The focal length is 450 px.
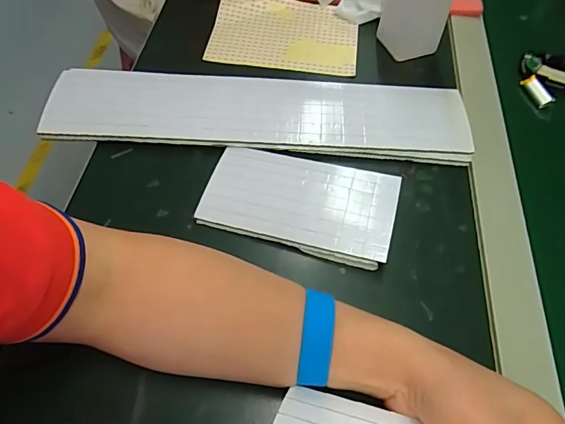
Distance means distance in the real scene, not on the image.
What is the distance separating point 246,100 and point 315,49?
5.06 inches

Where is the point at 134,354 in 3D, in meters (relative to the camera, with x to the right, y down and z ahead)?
(-0.094, 0.091, 0.284)

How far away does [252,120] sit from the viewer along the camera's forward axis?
0.43 metres

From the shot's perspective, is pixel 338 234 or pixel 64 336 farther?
pixel 338 234

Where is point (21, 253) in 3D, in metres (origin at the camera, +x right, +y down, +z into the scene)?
(-0.124, 0.020, 0.213)

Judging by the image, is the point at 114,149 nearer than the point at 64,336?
No

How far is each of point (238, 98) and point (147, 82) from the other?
0.10 metres

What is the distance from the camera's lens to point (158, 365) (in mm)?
288

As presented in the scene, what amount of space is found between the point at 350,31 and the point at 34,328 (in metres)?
0.46

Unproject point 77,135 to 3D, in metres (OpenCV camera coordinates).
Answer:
(-0.191, -0.071, 0.417)

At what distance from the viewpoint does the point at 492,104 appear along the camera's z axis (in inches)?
27.35

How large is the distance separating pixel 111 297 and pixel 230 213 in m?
0.13

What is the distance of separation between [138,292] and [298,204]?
160 millimetres

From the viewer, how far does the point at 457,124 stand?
17.01 inches

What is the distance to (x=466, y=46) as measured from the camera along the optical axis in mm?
617

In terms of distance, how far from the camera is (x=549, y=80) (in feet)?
1.65

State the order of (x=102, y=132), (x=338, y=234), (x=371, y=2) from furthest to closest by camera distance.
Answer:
1. (x=371, y=2)
2. (x=102, y=132)
3. (x=338, y=234)

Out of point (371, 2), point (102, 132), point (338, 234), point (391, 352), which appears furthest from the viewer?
point (371, 2)

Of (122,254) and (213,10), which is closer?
(122,254)

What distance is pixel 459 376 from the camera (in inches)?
9.82

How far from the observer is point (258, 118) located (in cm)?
43.0

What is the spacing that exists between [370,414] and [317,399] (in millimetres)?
34

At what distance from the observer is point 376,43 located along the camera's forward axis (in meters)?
0.53
